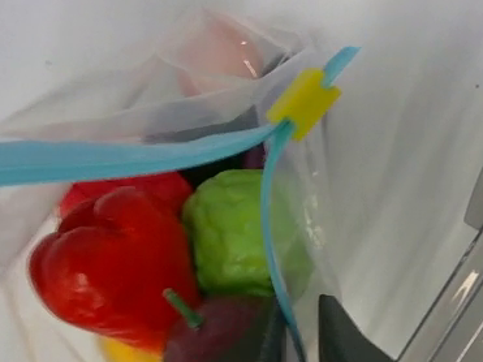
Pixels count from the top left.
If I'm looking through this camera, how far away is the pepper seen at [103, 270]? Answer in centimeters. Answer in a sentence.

The distance between the lens and the pepper seen at [103, 270] is 19 centimeters.

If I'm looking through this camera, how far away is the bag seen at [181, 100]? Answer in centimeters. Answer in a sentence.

The distance between the lens and the bag seen at [181, 100] is 34 centimeters.

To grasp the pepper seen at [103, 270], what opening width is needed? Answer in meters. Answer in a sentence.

The physical width of the pepper seen at [103, 270] comes out to 0.06 meters.

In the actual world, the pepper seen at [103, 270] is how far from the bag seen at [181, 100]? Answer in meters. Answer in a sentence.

As the crow flies, the pepper seen at [103, 270] to the bag seen at [181, 100] is 0.18 meters.

